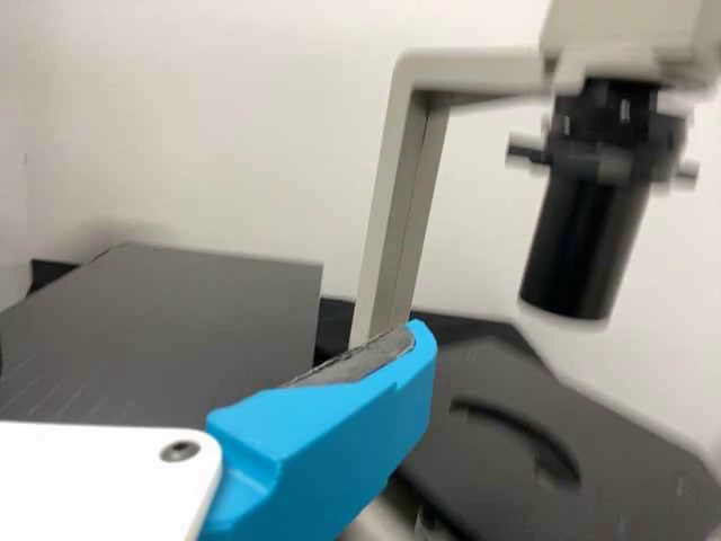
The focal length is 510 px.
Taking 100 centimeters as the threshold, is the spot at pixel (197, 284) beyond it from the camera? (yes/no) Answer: no
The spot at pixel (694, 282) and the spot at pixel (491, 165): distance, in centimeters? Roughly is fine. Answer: 48 centimeters
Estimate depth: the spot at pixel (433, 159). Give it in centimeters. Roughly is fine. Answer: 38 centimeters
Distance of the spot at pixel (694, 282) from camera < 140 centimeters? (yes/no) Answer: yes
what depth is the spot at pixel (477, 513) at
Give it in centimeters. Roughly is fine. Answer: 23 centimeters
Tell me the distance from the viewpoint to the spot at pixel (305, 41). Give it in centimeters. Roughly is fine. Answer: 93 centimeters
